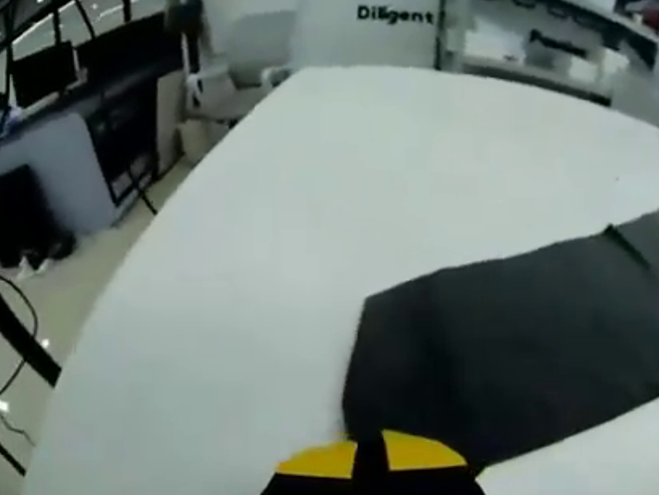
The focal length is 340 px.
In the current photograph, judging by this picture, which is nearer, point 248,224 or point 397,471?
point 397,471

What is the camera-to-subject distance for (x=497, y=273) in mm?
193

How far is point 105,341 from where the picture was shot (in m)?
0.174

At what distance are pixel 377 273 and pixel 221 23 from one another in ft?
7.181

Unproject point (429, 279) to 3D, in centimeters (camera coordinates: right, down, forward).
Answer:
(5.7, 1.8, 19.1)

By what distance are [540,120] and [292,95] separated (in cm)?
43.6

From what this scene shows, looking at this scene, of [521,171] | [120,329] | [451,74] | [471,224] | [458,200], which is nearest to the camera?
[120,329]

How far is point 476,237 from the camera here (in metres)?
0.228

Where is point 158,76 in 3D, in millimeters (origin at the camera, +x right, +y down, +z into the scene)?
(-1033, -1030, 1680)

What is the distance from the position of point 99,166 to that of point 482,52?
2.117 metres

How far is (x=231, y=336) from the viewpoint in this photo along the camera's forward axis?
0.573 feet

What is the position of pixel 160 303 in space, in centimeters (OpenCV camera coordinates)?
(-10.8, 3.3, 19.6)

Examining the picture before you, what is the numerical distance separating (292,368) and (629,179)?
0.474 metres

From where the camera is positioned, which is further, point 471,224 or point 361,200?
point 361,200

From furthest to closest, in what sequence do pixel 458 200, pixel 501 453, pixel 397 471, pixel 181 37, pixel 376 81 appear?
1. pixel 181 37
2. pixel 376 81
3. pixel 458 200
4. pixel 501 453
5. pixel 397 471

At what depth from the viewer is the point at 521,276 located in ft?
0.622

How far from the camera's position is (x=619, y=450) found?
0.096m

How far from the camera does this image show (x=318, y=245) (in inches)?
9.00

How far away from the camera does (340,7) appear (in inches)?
76.85

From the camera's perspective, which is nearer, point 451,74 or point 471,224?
point 471,224

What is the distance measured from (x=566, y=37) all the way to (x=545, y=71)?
845 mm

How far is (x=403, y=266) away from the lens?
0.208m

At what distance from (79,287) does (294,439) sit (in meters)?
1.687
